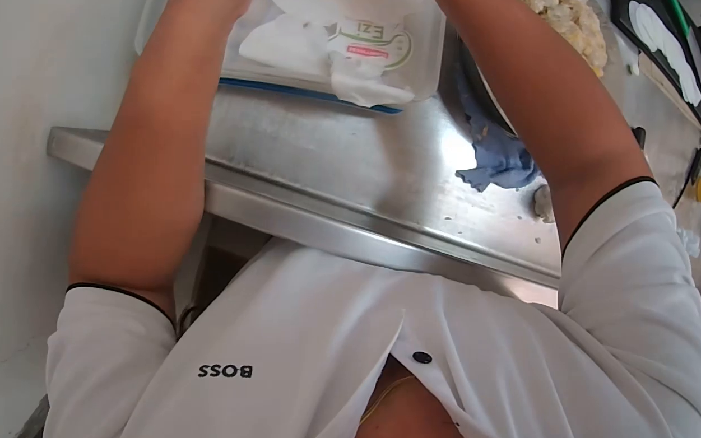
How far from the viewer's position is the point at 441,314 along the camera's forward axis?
0.219 meters

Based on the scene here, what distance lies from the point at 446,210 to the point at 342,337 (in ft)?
1.050

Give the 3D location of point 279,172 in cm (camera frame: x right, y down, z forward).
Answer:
(-8.9, -5.9, 42.6)

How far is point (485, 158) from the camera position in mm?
459

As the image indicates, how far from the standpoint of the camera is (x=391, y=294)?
0.801 feet

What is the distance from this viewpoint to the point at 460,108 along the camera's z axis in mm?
443

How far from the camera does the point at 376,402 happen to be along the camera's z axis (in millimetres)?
171

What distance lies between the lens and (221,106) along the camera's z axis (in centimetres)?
39.0

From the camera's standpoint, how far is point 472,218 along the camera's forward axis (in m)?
0.480

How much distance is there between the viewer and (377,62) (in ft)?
1.055

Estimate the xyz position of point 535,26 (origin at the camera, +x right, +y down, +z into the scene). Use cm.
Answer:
(14.3, -14.1, 20.1)

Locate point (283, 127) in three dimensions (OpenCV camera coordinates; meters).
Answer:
(-0.082, -0.114, 0.410)

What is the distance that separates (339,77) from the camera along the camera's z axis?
0.929ft
